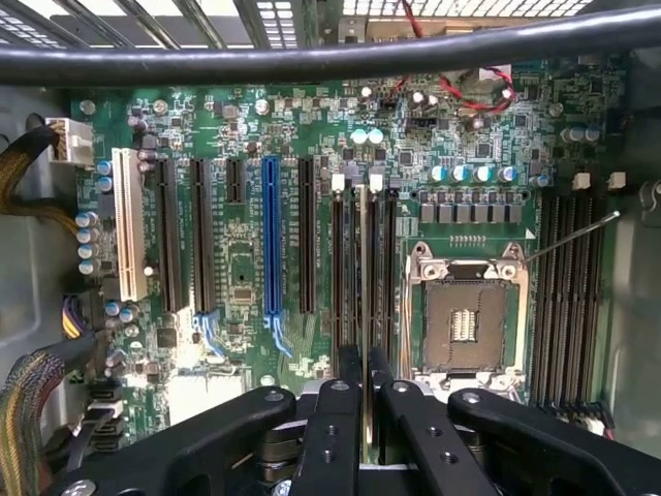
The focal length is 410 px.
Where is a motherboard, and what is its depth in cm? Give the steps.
Location: (270, 226)
Edges: (80, 268), (539, 239)
Size in pixels = √((539 - 80)² + (268 - 239)²) = 460 px
Real size ≈ 27.2 cm
Depth = focal length · real size / size in pixels = 410 · 27.2 / 460 = 24.2 cm
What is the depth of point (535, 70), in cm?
23.3
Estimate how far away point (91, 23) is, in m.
0.157
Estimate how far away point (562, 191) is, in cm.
22.5
